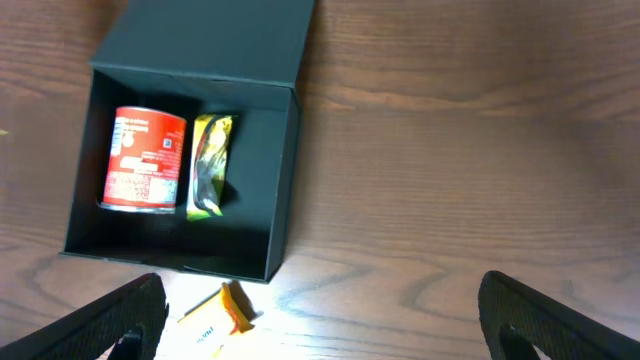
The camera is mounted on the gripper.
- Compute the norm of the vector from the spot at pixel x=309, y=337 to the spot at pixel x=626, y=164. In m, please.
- around 0.401 m
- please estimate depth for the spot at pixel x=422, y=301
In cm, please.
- around 35.7 cm
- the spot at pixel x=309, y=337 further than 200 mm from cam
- yes
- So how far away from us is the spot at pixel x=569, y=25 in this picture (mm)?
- around 367 mm
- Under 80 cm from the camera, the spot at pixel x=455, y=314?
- yes
